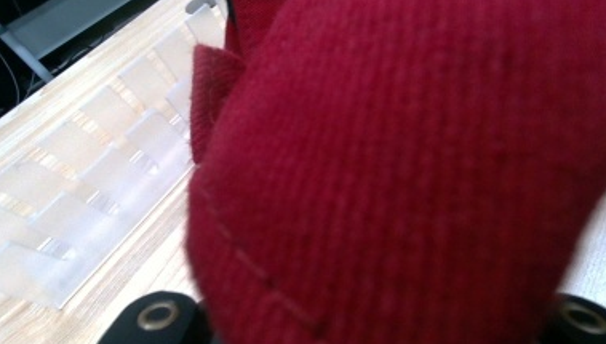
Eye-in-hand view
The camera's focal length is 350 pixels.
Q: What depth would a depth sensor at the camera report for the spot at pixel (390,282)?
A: ~56 mm.
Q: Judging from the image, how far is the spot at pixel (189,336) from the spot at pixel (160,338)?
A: ~5 mm.
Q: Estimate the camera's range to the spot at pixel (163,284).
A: ~251 mm.
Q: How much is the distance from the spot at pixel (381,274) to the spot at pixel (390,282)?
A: ~2 mm.
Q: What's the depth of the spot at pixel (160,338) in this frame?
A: ~62 mm.
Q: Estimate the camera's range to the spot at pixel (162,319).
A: ~66 mm.
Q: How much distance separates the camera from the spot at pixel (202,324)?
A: ~70 mm.
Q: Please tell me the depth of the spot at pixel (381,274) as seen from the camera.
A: ~56 mm.
